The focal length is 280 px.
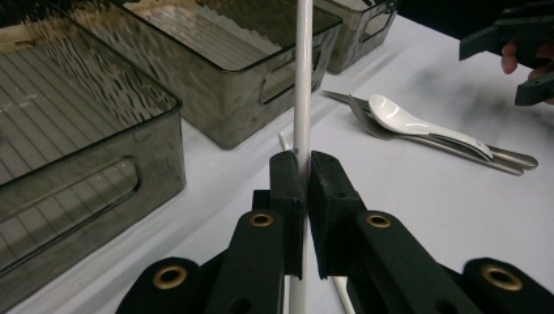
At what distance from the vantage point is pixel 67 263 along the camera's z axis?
0.524ft

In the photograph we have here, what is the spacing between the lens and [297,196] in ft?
0.26

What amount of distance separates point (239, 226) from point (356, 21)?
0.969 ft

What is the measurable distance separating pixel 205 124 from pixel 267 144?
0.182 feet

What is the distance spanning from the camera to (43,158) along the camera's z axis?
206mm

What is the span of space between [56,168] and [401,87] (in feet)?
1.16

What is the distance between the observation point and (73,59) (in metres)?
0.24

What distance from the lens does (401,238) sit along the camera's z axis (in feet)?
0.21

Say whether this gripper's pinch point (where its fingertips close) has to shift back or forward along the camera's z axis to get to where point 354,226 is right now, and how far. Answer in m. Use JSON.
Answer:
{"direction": "back", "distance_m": 0.041}

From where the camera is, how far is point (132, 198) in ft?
0.56

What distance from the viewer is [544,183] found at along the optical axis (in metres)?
0.28

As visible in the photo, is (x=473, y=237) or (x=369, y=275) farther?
(x=473, y=237)

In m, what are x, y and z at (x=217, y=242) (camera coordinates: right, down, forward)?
(-0.040, 0.057, 0.189)

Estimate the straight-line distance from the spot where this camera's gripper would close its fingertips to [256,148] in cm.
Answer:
13.8

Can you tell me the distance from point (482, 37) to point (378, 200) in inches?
9.06

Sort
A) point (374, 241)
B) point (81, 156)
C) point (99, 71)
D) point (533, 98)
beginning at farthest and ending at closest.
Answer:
point (533, 98) > point (99, 71) > point (81, 156) > point (374, 241)

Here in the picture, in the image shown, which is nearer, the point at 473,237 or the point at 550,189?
the point at 473,237

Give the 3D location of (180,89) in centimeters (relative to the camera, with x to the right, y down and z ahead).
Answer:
(-7.8, -5.5, 22.9)

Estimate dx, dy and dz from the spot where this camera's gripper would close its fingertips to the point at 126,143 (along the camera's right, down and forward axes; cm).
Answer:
(-8.5, -1.4, 2.8)

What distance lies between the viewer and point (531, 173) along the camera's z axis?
286mm

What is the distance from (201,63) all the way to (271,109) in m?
0.08

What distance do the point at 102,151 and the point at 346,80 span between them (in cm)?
28.3

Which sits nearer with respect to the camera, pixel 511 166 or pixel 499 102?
pixel 511 166

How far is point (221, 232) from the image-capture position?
19.4 cm

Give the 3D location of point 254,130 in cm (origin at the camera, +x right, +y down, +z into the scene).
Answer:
(-2.0, -2.4, 25.2)

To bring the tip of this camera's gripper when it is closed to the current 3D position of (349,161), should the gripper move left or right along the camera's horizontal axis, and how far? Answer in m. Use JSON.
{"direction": "right", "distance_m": 0.056}

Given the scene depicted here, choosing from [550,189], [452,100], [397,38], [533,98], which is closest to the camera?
[533,98]
